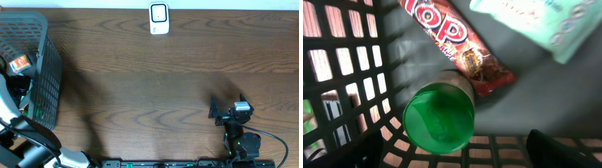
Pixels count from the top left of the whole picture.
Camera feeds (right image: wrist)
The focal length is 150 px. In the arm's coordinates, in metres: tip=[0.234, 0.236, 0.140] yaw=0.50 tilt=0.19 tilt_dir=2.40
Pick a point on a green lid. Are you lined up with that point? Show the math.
Green lid: at (439, 118)
Where the gripper would land: (455, 110)
Error right in the image: about -0.014 m
Error up in the image: about -0.007 m
Image right, in the arm's axes = (cos(yaw), sin(yaw)) = (cos(0.50), sin(0.50)) = (0.878, 0.479)
Image up, in the arm's axes = (-sin(yaw), cos(yaw)) = (-0.479, 0.878)
Move = error right * image right + error up * image up = -0.014 * (0.878, 0.479) + (-0.007) * (-0.479, 0.878) = (-0.009, -0.013) m
Goal = tip + move = (0.234, 0.236) + (-0.009, -0.013) = (0.225, 0.223) m
Distance to move = sqrt((-0.009)^2 + (-0.013)^2) = 0.016 m
Lined up (within 0.02 m)? 0.016 < 0.02, so yes
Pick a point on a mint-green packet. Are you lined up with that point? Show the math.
Mint-green packet: at (536, 21)
Where the gripper would land: (455, 110)
Error right in the image: about 0.084 m
Error up in the image: about 0.081 m
Image right, in the arm's axes = (cos(yaw), sin(yaw)) = (cos(0.50), sin(0.50)) = (0.878, 0.479)
Image up, in the arm's axes = (-sin(yaw), cos(yaw)) = (-0.479, 0.878)
Move = error right * image right + error up * image up = 0.084 * (0.878, 0.479) + 0.081 * (-0.479, 0.878) = (0.035, 0.111) m
Goal = tip + move = (0.234, 0.236) + (0.035, 0.111) = (0.269, 0.347) m
Distance to move = sqrt(0.035^2 + 0.111^2) = 0.116 m
Lined up (within 0.02 m)? 0.116 >= 0.02, so no
